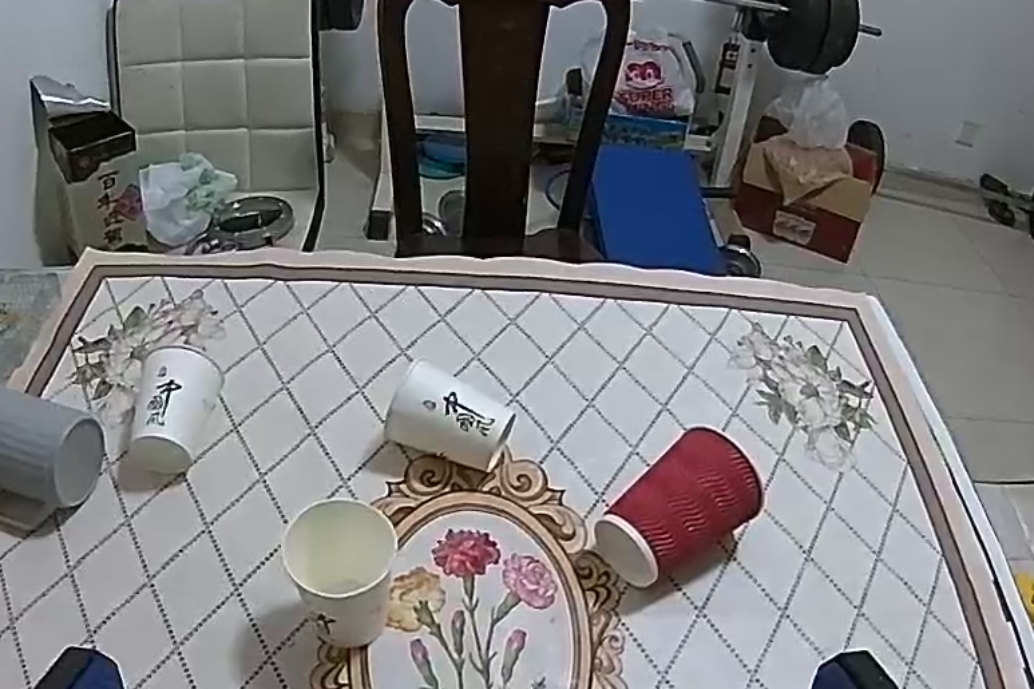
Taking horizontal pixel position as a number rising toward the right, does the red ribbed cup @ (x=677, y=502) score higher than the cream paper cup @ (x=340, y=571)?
yes
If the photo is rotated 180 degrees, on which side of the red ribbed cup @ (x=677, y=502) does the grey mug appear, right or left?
right
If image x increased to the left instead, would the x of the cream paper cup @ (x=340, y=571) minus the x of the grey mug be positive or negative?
negative
